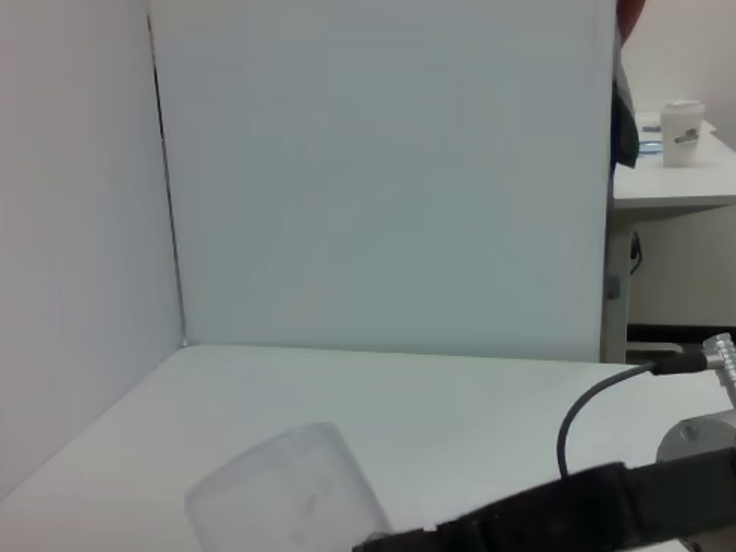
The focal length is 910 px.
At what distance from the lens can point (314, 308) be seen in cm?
86.6

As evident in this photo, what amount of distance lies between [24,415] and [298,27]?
0.392 metres

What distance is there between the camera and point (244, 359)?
2.801 ft

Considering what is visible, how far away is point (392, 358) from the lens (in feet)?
2.755

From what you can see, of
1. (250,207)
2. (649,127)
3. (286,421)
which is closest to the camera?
(286,421)

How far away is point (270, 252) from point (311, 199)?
0.222 feet

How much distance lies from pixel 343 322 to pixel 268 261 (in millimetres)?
92

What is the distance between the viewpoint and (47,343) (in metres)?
0.669

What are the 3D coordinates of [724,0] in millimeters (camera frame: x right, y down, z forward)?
(913, -707, 2445)

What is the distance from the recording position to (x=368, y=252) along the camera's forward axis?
2.746 ft

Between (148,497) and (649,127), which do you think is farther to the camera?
(649,127)

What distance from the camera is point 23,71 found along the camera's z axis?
25.07 inches

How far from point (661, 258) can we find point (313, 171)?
1626 mm

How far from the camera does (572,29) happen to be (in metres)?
0.743

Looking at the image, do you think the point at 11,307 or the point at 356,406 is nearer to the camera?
the point at 11,307

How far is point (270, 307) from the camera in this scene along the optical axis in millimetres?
877

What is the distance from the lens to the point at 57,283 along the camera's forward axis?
0.682 meters

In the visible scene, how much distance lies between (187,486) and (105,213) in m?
0.253

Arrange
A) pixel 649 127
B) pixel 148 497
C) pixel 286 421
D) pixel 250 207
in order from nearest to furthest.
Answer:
pixel 148 497 < pixel 286 421 < pixel 250 207 < pixel 649 127

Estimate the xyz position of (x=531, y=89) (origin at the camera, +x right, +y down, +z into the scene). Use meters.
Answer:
(0.133, -0.153, 0.763)

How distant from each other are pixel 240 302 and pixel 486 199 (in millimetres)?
260

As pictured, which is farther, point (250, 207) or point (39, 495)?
point (250, 207)

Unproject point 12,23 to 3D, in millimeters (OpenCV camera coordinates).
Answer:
(-244, -174, 624)
